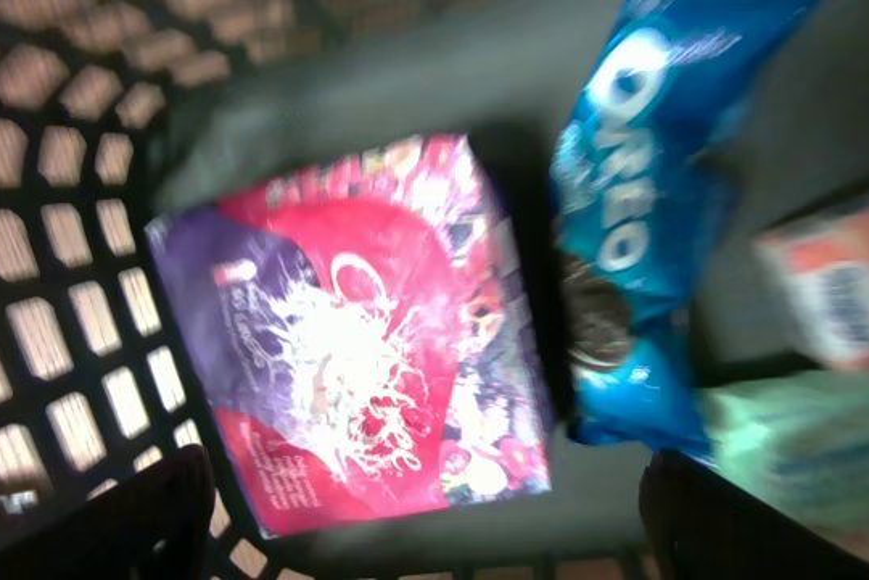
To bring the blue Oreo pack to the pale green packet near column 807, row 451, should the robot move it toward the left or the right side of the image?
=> Right.
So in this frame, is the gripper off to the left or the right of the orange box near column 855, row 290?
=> Left.
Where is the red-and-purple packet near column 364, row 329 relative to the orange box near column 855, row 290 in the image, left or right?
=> Left.
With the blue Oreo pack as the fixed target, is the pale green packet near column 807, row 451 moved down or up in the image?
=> Up.
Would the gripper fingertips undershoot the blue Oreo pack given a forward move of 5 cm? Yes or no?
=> Yes.
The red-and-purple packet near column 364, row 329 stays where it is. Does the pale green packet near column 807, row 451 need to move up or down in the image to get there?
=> Up.
